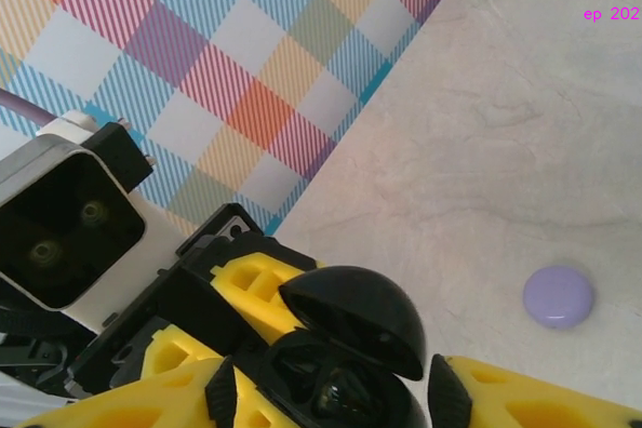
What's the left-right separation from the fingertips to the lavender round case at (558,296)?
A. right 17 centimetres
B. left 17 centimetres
A
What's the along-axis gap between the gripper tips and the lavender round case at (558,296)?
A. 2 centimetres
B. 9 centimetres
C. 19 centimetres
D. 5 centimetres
C
